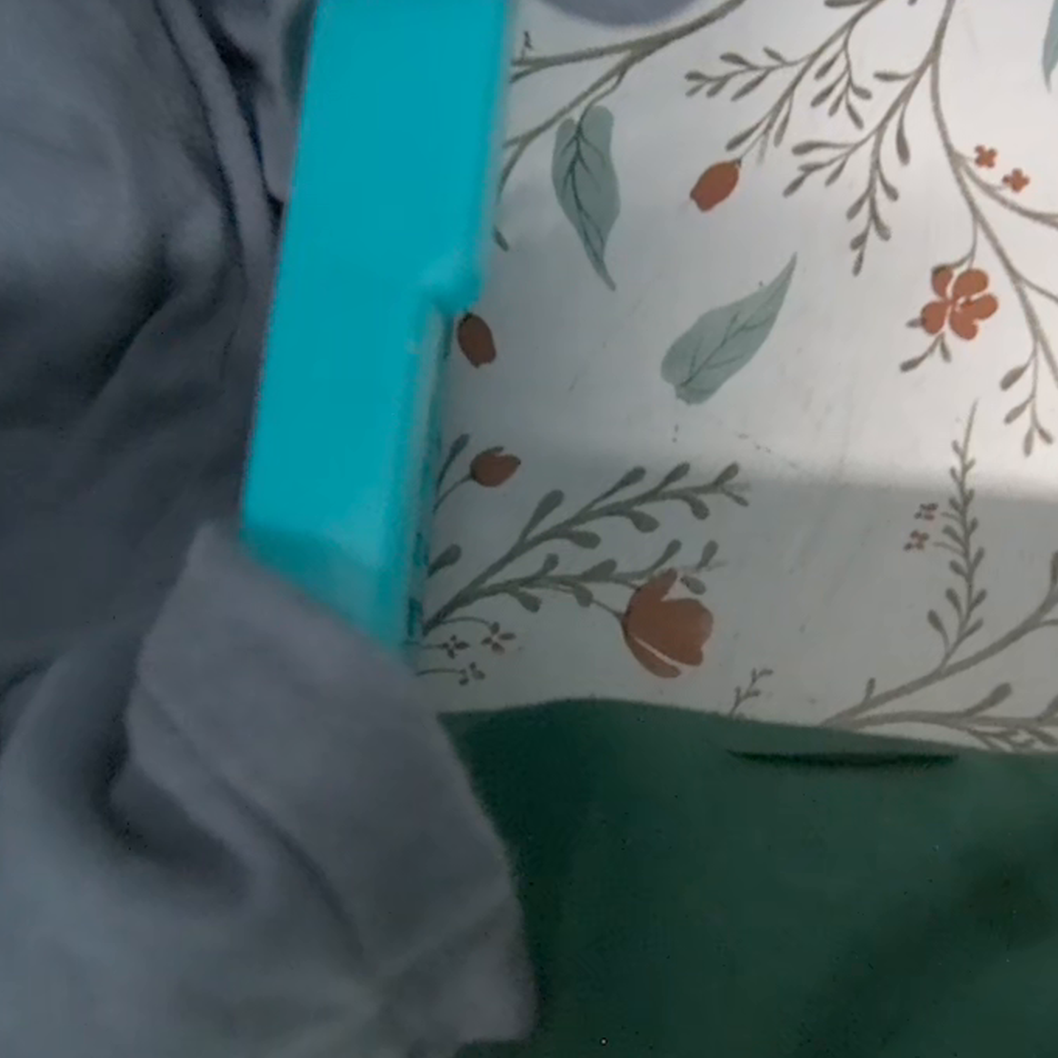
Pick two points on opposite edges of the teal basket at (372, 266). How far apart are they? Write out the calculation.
Real span ~ 1.4 cm
Edges: (273, 298), (453, 322)
Apparent span = sqrt((453 - 273)**2 + (322 - 298)**2) = 182 px
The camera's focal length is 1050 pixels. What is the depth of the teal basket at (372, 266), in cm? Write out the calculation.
Depth = focal length * real span / apparent span = 1050 * 1.4 / 182 = 8.1 cm
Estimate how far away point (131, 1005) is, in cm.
6.8
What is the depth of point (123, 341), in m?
0.167
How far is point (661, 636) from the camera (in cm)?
18.2
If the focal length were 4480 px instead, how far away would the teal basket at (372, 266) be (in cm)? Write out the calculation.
Depth = focal length * real span / apparent span = 4480 * 1.4 / 182 = 34.5 cm
